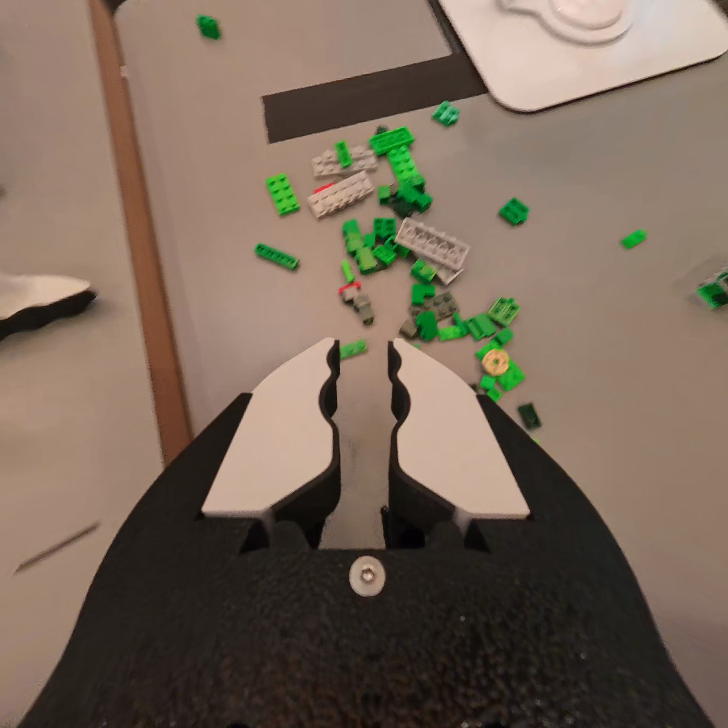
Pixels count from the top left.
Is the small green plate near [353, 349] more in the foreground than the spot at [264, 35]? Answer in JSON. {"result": true}
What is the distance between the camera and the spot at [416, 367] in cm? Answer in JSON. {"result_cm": 10.6}
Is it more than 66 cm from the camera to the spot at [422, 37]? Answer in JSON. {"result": false}
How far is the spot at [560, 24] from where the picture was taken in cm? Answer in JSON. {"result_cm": 25.9}
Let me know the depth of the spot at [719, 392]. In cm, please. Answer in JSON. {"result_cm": 20.3}
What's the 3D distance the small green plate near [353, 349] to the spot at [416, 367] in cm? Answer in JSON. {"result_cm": 9.9}
